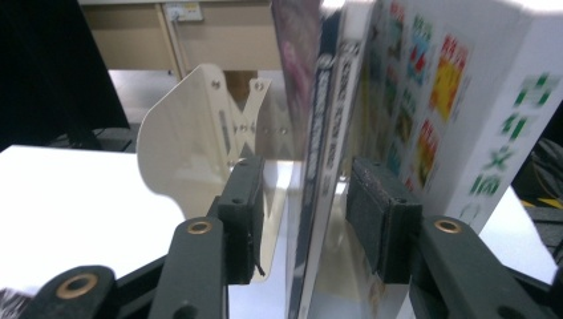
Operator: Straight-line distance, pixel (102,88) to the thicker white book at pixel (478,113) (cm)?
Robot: About 157.5 cm.
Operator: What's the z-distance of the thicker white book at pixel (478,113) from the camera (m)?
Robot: The depth is 0.088 m.
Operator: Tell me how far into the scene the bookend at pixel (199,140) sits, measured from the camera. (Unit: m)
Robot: Roughly 0.314 m from the viewpoint.
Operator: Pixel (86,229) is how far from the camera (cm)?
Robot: It's 35.7 cm away.
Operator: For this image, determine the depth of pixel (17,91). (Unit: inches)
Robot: Approximately 49.9 in.
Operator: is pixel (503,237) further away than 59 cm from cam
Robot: nope
